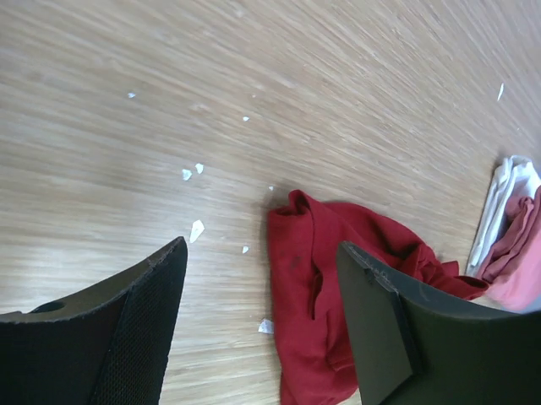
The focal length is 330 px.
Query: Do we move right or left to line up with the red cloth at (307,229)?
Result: right
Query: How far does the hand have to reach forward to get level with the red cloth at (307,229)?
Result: 0.068 metres
